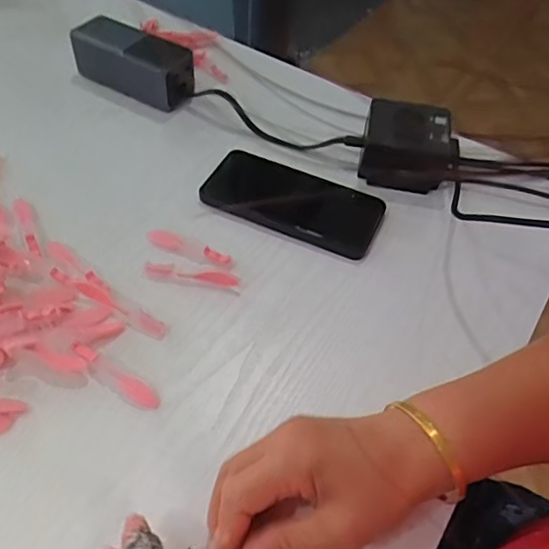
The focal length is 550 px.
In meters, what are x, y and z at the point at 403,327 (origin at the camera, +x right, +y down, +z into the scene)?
(0.100, 0.041, 0.421)

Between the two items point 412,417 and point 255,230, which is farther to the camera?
point 255,230

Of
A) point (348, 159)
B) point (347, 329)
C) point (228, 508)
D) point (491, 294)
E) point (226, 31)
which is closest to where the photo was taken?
point (228, 508)

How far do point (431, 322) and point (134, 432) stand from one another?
0.234 m

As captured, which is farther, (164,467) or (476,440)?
(164,467)

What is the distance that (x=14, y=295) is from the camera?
16.21 inches

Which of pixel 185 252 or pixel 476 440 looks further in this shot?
pixel 185 252

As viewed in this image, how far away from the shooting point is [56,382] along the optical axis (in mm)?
373

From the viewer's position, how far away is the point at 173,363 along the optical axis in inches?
15.37

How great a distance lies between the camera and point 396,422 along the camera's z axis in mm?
308

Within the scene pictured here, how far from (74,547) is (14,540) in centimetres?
3.4

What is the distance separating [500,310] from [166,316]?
268 millimetres

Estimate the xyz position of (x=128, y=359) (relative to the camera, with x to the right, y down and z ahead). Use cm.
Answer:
(-10.3, 6.0, 38.5)

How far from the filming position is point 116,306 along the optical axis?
1.333 feet

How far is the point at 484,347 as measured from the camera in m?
0.415

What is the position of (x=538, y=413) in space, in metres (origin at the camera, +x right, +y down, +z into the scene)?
(0.152, 0.080, 0.315)

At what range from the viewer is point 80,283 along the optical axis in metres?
0.412

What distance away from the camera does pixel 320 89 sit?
659mm

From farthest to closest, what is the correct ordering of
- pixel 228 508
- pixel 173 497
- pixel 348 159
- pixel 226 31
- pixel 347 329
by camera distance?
pixel 226 31
pixel 348 159
pixel 347 329
pixel 173 497
pixel 228 508

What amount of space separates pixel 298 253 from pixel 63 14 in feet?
1.544

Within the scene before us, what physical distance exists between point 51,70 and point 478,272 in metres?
0.491

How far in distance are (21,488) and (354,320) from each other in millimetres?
250

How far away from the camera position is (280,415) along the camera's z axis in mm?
374
